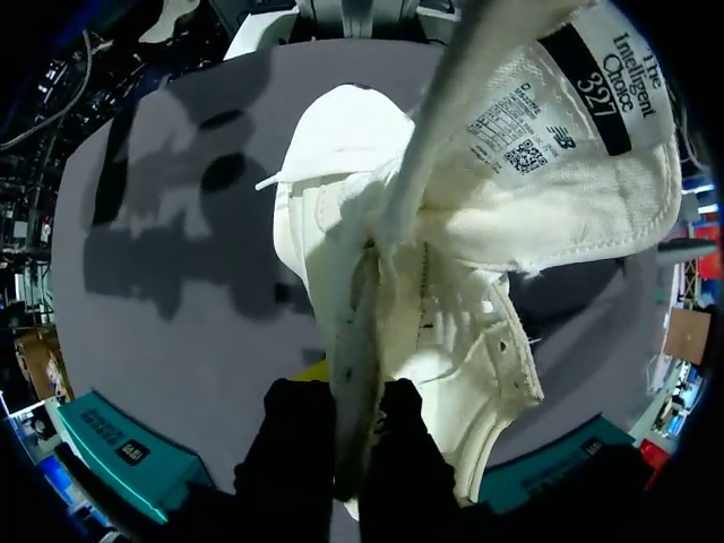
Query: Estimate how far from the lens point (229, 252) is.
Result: about 22.2 cm
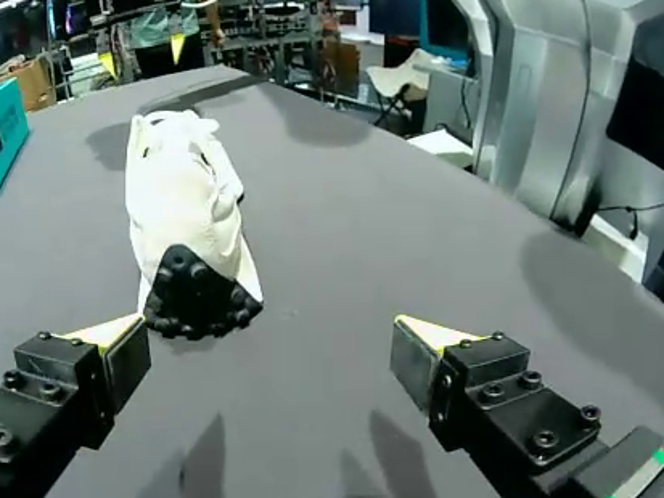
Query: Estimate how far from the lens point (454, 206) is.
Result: about 35.6 cm
